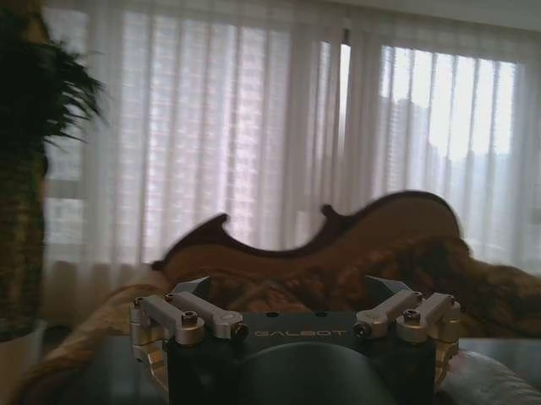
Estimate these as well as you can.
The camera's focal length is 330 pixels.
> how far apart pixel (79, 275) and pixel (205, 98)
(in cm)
About 124 cm apart.
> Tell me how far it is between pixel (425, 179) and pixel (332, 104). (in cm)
Estimated: 78 cm.
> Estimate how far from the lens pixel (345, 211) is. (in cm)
Roughly 201 cm from the viewpoint.
